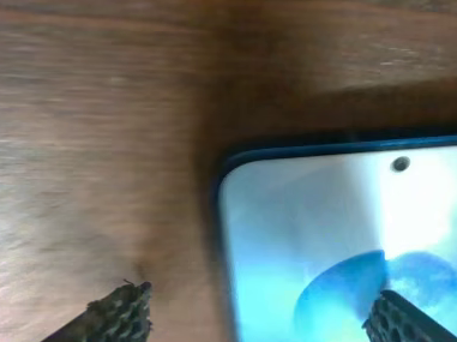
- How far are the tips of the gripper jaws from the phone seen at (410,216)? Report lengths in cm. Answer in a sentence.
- The gap from the gripper tips to the phone is around 4.2 cm.
